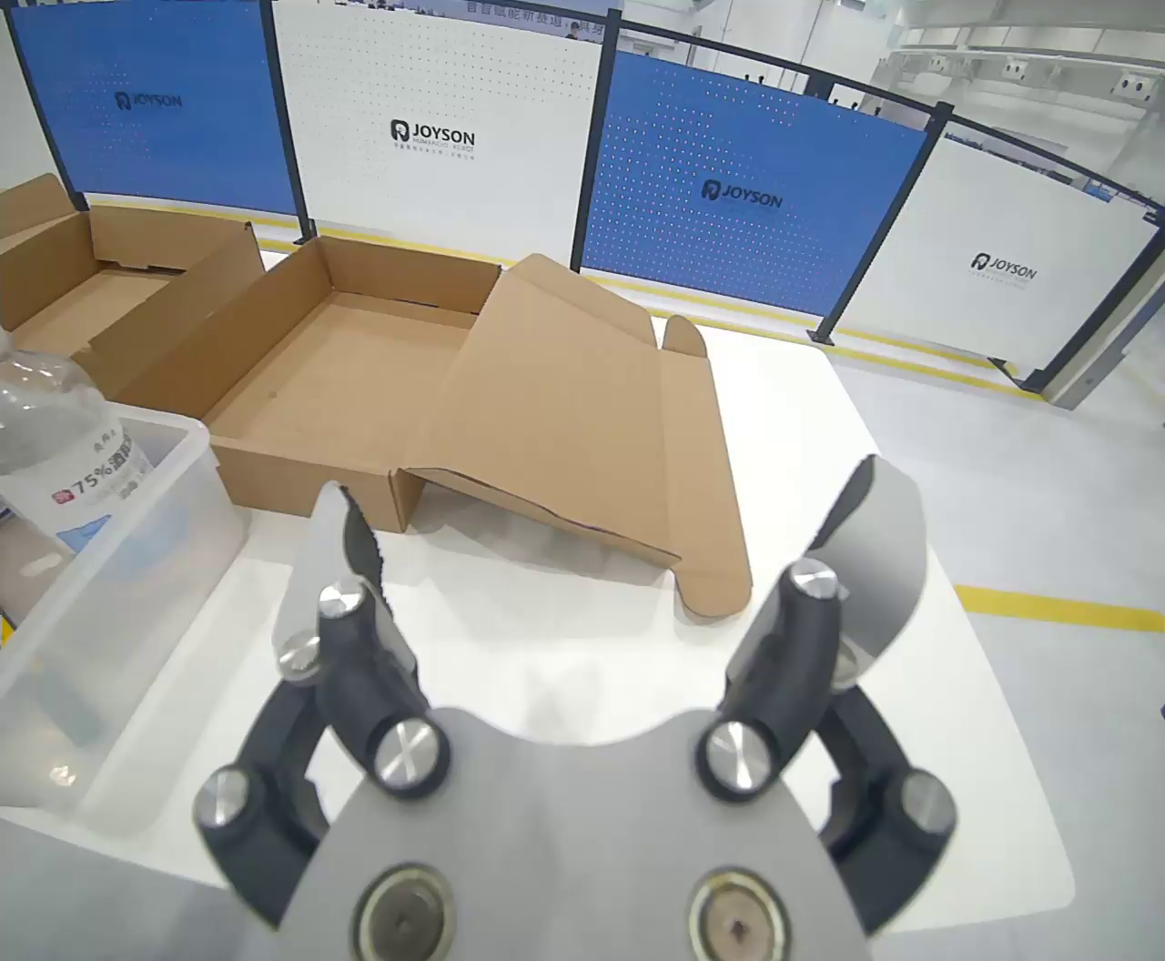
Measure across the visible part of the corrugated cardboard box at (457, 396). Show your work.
Actual span ≈ 48.1 cm
Edge pixels: (190, 333), (727, 460)
Span in the image = √((727 − 190)² + (460 − 333)²) = 552 px
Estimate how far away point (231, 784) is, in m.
0.061
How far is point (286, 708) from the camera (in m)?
0.074
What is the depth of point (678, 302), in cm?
243.2
